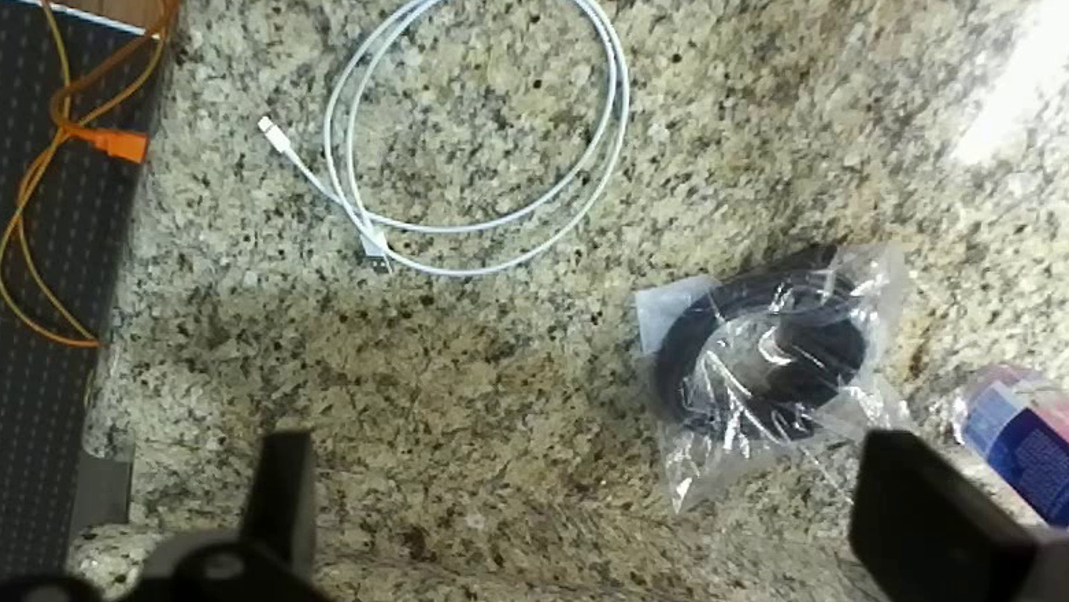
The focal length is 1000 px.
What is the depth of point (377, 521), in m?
0.61
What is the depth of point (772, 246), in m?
0.60
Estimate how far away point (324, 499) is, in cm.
61.5
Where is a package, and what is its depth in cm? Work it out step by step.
Pixel: (765, 342)
Edge pixels: (651, 402), (888, 344)
Apparent size = sqrt((888 - 651)^2 + (402 - 344)^2) = 244 px
Actual size: about 14.7 cm
Depth = focal length * actual size / apparent size = 1000 * 14.7 / 244 = 60.2 cm
